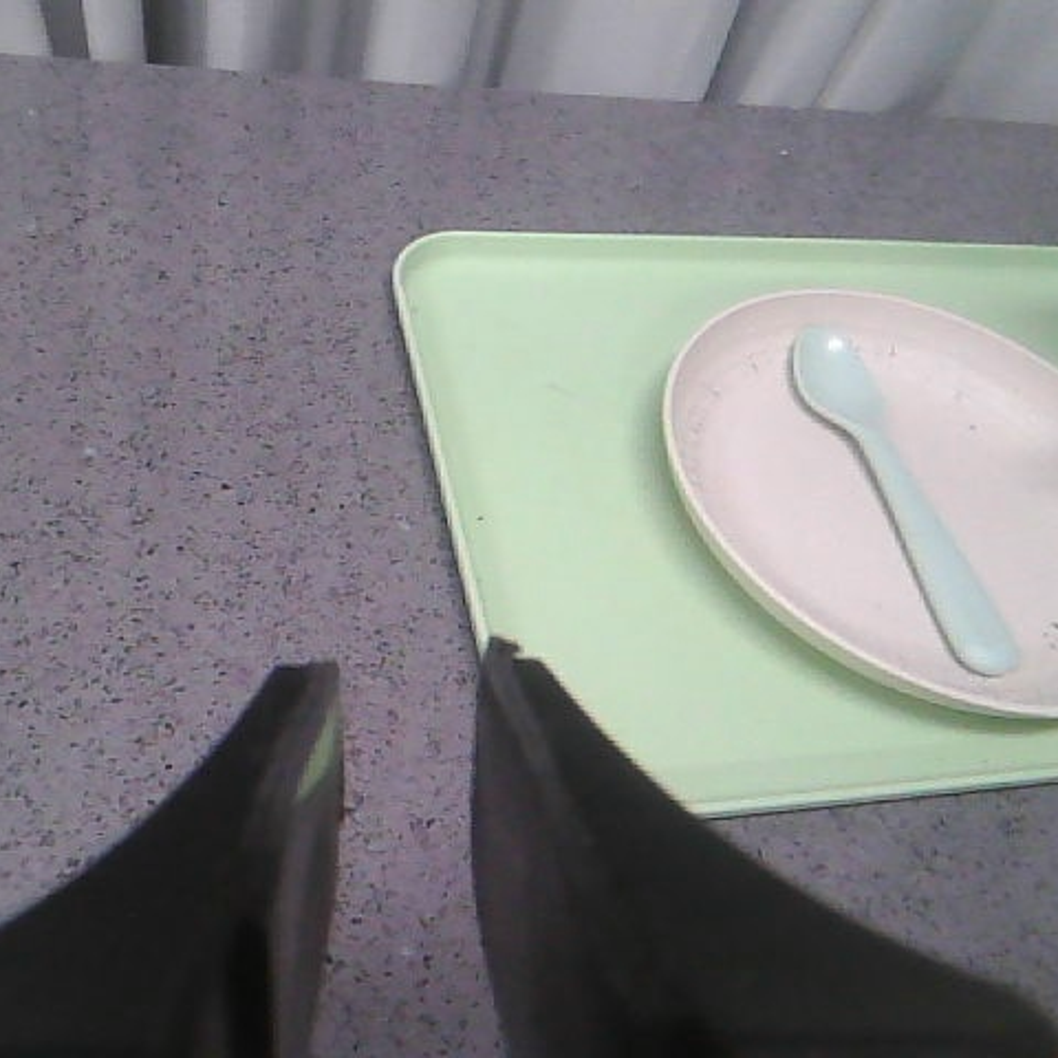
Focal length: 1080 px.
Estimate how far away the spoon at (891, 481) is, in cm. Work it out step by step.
Physical size ~ 15.8 cm
Edge pixels: (804, 331), (1005, 674)
Apparent size = sqrt((1005 - 804)**2 + (674 - 331)**2) = 398 px
Distance from the camera = focal length * physical size / apparent size = 1080 * 15.8 / 398 = 42.9 cm
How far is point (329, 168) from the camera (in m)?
0.508
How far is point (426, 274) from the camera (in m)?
0.462
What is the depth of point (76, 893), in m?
0.071
